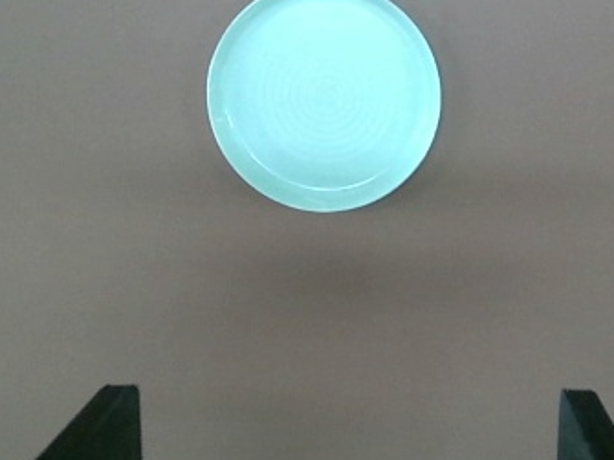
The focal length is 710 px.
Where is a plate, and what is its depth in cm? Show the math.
Position in the image: (323, 74)
Edge pixels: (241, 13), (406, 177)
Span in the image = sqrt((406 - 241)^2 + (177 - 13)^2) = 233 px
Real span ≈ 18.5 cm
Depth = focal length * real span / span in the image = 710 * 18.5 / 233 = 56.4 cm
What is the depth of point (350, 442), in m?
0.629
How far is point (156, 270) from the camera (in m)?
0.600
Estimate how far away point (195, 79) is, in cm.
57.4
